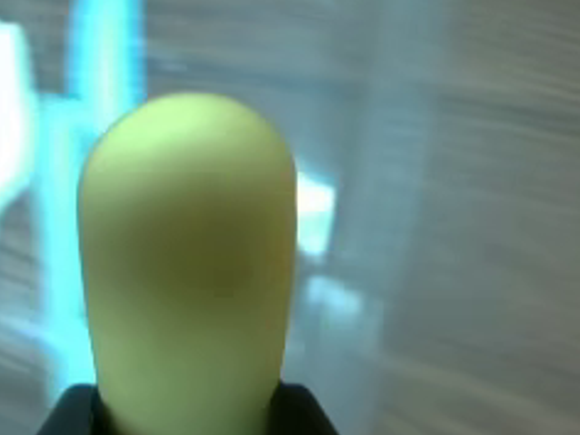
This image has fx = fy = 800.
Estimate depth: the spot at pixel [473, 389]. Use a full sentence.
The spot at pixel [473, 389] sits 33.8 cm from the camera.
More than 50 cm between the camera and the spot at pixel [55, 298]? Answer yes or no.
No.
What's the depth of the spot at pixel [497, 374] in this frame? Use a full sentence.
The spot at pixel [497, 374] appears at a camera distance of 33.9 cm.
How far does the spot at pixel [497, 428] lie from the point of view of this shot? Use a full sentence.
The distance between the lens and the spot at pixel [497, 428] is 33.7 cm.
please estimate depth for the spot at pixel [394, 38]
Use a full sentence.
The spot at pixel [394, 38] is at a depth of 34.7 cm.
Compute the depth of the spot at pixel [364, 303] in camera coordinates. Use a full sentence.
The spot at pixel [364, 303] has a depth from the camera of 33.8 cm.
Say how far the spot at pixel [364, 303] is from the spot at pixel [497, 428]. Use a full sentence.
Measured point to point, the spot at pixel [364, 303] and the spot at pixel [497, 428] are 7.0 cm apart.
